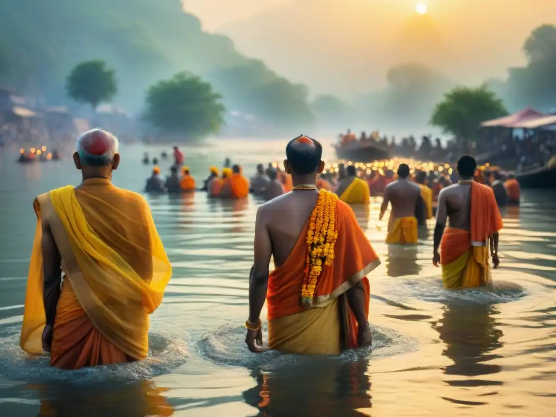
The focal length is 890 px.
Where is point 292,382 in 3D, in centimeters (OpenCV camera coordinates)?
(10, 119, 612)

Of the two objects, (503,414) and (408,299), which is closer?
(503,414)

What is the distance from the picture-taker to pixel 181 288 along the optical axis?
1028 centimetres

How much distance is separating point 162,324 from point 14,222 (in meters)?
12.0

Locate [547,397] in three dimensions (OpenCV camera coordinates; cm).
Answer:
(173, 121, 576)

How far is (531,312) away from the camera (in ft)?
28.4

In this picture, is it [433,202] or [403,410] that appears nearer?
[403,410]

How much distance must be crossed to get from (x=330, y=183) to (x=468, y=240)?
16956 millimetres

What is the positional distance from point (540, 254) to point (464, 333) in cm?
600

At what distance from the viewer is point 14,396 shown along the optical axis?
19.2ft

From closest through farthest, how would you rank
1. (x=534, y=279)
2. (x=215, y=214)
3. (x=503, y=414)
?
1. (x=503, y=414)
2. (x=534, y=279)
3. (x=215, y=214)

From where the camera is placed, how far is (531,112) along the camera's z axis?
42.5 metres

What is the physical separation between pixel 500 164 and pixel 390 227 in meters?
27.9

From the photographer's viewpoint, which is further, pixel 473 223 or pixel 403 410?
pixel 473 223

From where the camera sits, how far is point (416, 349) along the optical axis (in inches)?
281

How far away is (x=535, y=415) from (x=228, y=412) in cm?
185

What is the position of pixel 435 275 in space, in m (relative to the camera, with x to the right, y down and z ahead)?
(1.93, 0.82, 10.93)

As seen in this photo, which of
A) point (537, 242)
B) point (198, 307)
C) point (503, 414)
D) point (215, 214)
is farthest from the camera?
point (215, 214)

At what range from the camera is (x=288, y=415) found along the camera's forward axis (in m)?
5.41

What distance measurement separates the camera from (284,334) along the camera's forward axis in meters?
6.26

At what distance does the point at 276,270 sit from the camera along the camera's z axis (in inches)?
242

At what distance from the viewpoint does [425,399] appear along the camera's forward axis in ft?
18.7

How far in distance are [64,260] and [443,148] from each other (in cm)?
5085
